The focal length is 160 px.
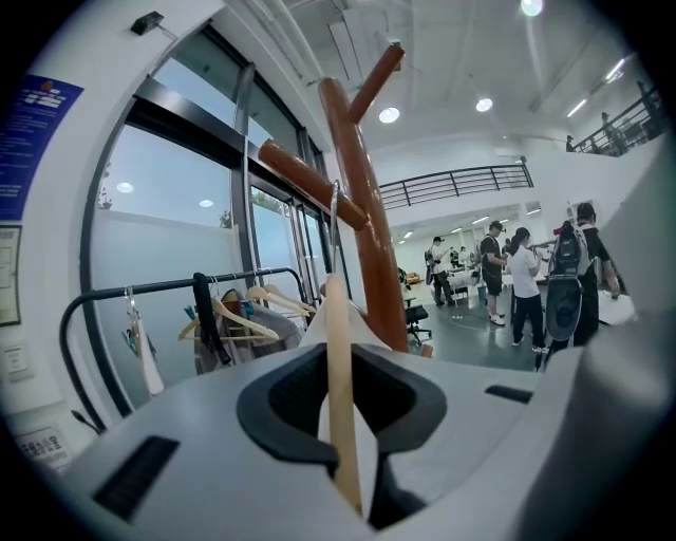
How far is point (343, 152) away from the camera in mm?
130

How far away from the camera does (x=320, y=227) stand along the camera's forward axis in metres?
2.609

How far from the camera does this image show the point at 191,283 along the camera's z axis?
0.403m

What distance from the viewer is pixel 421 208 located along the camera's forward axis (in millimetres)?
4123

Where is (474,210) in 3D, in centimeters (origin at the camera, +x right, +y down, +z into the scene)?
(402.0, -164.4, 363.3)

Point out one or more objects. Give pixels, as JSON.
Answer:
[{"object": "wooden hanger", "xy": [336, 350]}]

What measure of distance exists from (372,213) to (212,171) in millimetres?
1360

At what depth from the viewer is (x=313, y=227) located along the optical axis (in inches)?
92.06

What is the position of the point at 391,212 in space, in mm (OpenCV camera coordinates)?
(1593, -1582, 4365)

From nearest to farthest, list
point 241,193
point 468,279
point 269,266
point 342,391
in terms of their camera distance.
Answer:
1. point 342,391
2. point 241,193
3. point 269,266
4. point 468,279

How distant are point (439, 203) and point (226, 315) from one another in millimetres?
5265

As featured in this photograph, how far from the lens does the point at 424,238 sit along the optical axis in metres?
4.632

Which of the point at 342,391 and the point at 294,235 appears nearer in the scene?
the point at 342,391

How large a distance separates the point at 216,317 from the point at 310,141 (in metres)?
4.007

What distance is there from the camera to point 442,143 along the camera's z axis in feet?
12.313

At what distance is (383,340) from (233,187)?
1.388m

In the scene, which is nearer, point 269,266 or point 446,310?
point 269,266

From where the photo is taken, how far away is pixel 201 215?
79.2 cm
